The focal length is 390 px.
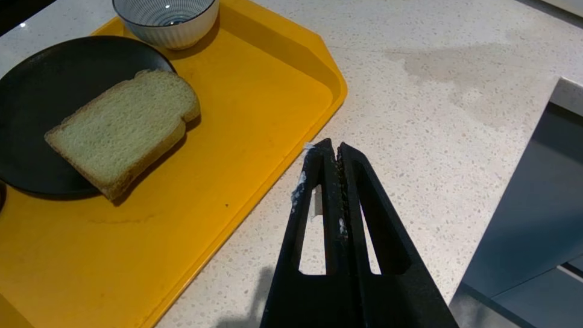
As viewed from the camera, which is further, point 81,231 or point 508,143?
point 508,143

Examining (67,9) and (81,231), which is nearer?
(81,231)

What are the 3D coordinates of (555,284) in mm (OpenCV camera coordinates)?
(554, 254, 811)

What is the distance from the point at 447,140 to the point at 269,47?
0.751 feet

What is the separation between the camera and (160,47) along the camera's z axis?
44.6 cm

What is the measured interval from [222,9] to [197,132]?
170 mm

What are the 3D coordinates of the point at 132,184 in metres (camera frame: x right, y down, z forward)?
(-0.155, 0.020, 0.387)

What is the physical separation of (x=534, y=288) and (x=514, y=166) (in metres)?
0.635

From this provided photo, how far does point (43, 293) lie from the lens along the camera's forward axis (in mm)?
334

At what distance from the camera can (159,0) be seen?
1.561 feet

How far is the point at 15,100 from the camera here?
1.382ft

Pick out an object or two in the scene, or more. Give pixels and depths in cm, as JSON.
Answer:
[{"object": "yellow tray", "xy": [250, 148], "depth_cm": 40.8}]

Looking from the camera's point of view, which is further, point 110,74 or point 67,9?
point 67,9

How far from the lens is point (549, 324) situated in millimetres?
949

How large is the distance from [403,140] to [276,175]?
0.459 feet

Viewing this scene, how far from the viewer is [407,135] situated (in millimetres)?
418

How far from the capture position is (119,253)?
35.2 cm

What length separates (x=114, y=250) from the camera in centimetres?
35.4
